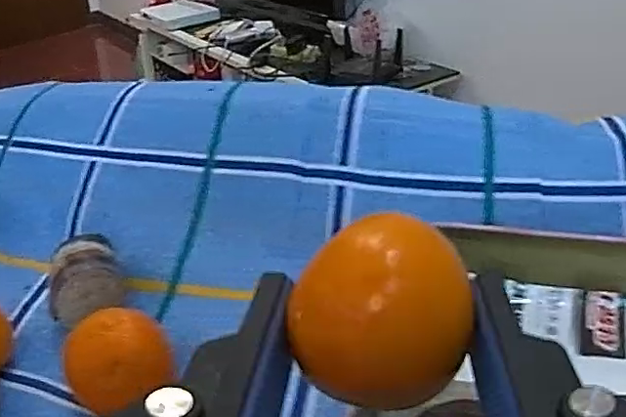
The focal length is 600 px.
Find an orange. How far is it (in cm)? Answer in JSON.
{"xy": [380, 319], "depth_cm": 9.7}
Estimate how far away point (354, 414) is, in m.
0.163
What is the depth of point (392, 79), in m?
1.561
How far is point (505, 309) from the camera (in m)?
0.102
